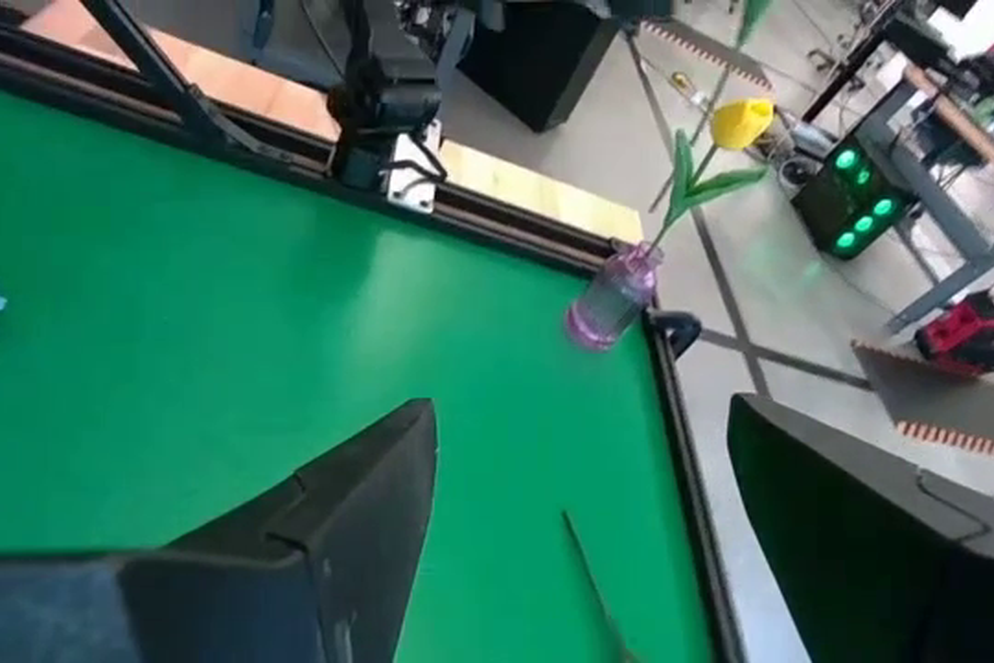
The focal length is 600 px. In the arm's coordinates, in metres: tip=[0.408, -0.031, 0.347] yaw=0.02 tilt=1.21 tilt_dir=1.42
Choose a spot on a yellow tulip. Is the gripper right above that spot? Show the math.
Yellow tulip: pixel (740, 120)
Spot straight below the gripper: below the image
Gap right in the image ≈ 0.172 m
Gap up in the image ≈ 0.341 m
Image right, in the arm's axes = (cos(yaw), sin(yaw)) = (cos(0.02), sin(0.02)) = (1.000, 0.020)
Image up, in the arm's axes = (-sin(yaw), cos(yaw)) = (-0.020, 1.000)
Move = gap right × image right + gap up × image up = 0.172 × (1.000, 0.020) + 0.341 × (-0.020, 1.000) = (0.165, 0.344) m
Target = tip + move = (0.408, -0.031) + (0.165, 0.344) = (0.573, 0.313) m
Distance to move = √(0.165² + 0.344²) = 0.382 m
Lined up (within 0.02 m)? 0.382 ≥ 0.02, so no
